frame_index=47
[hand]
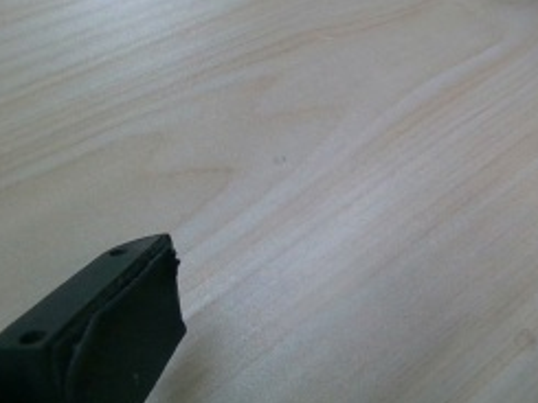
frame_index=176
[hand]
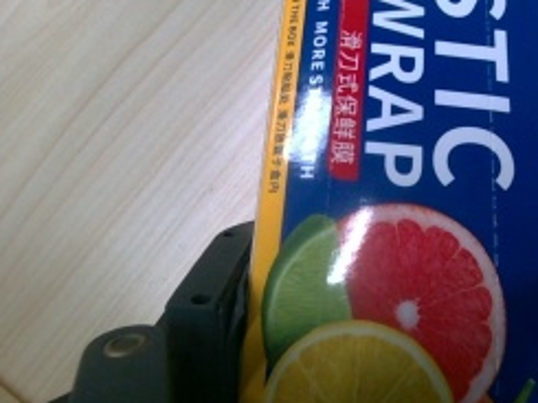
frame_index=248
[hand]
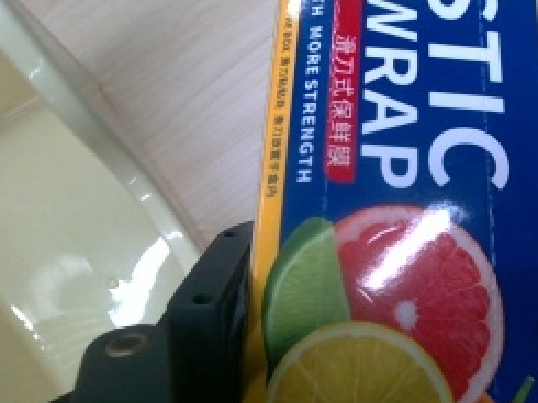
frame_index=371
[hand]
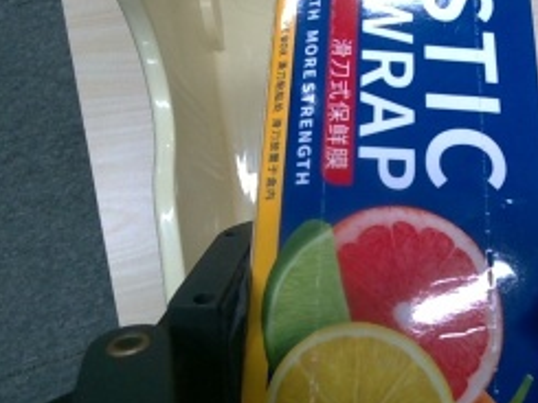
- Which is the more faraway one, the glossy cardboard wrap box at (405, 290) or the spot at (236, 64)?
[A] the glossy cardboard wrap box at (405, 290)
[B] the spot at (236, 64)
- [B] the spot at (236, 64)
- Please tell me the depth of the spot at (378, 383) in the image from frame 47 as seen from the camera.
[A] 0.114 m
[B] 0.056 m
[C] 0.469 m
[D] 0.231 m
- [A] 0.114 m
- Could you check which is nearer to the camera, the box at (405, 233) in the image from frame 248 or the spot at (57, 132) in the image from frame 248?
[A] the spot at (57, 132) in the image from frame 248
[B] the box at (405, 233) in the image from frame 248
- [B] the box at (405, 233) in the image from frame 248
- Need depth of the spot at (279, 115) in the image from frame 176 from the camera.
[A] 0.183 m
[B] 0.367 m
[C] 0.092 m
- [C] 0.092 m
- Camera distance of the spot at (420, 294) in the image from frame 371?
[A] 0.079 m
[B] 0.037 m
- [A] 0.079 m
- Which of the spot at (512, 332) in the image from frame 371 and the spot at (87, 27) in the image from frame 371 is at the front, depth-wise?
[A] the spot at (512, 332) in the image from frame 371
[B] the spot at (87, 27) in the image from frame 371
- [A] the spot at (512, 332) in the image from frame 371
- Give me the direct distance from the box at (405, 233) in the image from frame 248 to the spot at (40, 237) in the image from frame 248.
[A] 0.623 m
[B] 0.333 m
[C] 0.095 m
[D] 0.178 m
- [B] 0.333 m
